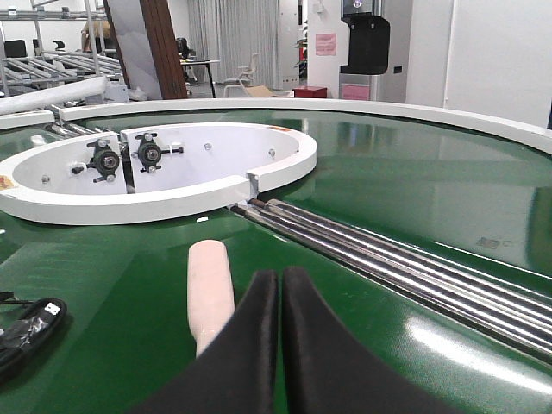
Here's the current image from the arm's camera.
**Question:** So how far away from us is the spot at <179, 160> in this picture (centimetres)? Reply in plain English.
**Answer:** The z-distance from the camera to the spot at <179, 160> is 116.1 centimetres.

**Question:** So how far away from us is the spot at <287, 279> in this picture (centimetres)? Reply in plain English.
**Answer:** The z-distance from the camera to the spot at <287, 279> is 11.5 centimetres.

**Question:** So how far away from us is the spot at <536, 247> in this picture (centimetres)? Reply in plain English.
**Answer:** The z-distance from the camera to the spot at <536, 247> is 52.7 centimetres.

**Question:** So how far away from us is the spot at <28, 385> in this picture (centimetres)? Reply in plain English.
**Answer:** The z-distance from the camera to the spot at <28, 385> is 34.1 centimetres.

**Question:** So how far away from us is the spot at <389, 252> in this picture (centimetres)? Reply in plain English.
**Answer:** The z-distance from the camera to the spot at <389, 252> is 52.7 centimetres.

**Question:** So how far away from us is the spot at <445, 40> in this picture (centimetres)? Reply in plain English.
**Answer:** The z-distance from the camera to the spot at <445, 40> is 332.5 centimetres.

